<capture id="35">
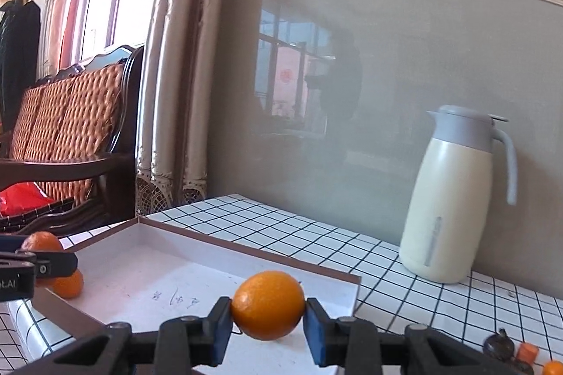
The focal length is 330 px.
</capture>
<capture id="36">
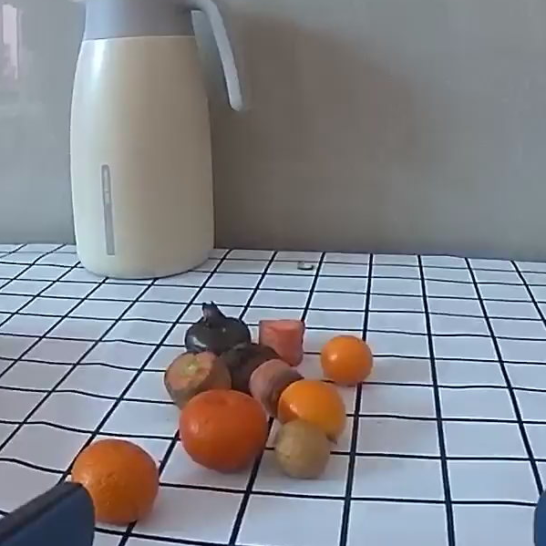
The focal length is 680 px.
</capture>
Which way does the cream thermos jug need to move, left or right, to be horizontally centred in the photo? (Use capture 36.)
right
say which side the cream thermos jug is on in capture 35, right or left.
right
